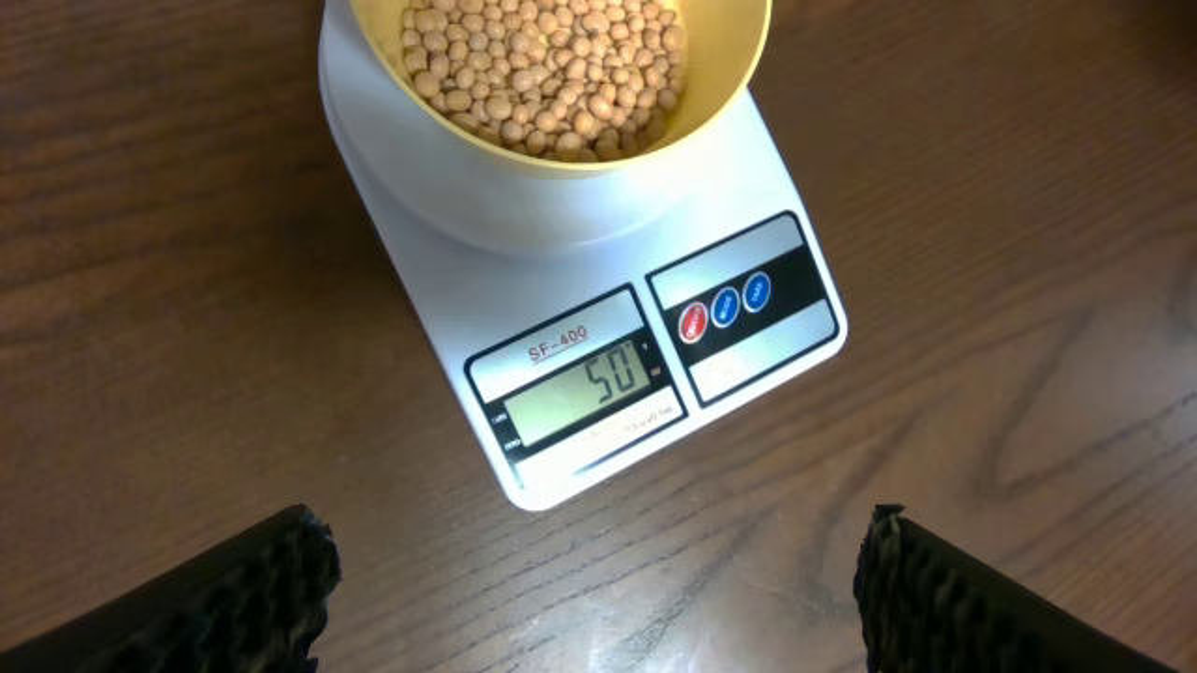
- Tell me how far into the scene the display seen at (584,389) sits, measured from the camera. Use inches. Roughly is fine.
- Seen from the camera, the display seen at (584,389) lies at a depth of 9 inches.
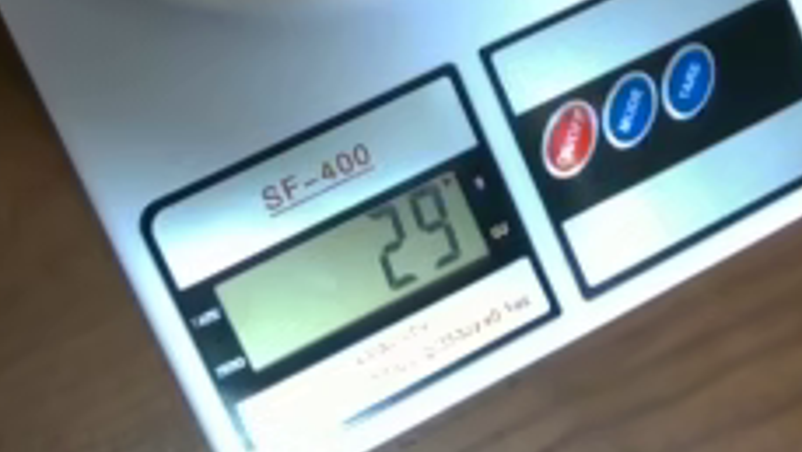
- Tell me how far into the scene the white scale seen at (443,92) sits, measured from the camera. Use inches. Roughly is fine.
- Seen from the camera, the white scale seen at (443,92) lies at a depth of 9 inches.
